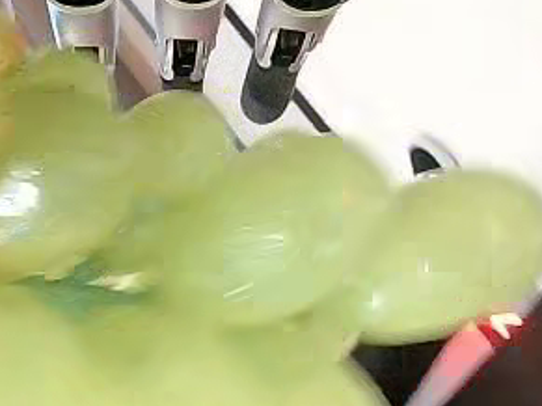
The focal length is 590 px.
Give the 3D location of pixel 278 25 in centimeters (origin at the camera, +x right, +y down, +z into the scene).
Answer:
(0.1, -3.9, 13.9)

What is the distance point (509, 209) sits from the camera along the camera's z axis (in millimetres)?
112

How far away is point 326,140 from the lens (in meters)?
0.10

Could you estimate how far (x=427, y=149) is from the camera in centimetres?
140.5

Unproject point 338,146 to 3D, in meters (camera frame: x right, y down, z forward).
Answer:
(0.009, -0.008, 0.095)

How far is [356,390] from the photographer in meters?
0.11

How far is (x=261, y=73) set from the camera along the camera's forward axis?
16.1 centimetres

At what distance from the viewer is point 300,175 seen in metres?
0.09

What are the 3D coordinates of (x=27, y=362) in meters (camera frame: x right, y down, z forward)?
(-0.036, 0.024, 0.082)

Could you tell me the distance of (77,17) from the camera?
0.16 metres

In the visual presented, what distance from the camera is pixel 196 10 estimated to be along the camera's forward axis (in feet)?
0.47

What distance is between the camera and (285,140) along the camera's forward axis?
0.10 meters
